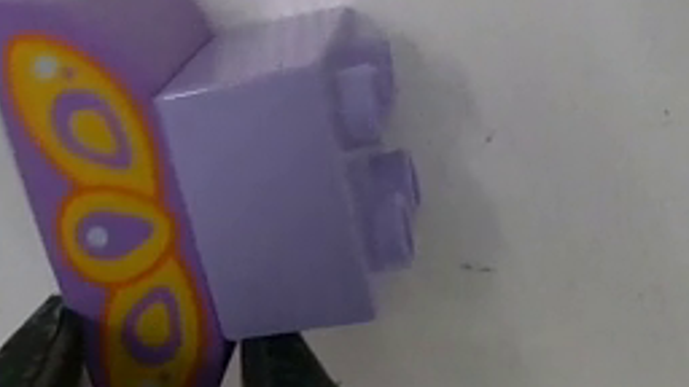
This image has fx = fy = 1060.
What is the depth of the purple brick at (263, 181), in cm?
12.8
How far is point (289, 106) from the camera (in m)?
0.11
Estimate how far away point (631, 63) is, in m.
0.13
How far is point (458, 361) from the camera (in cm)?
15.6
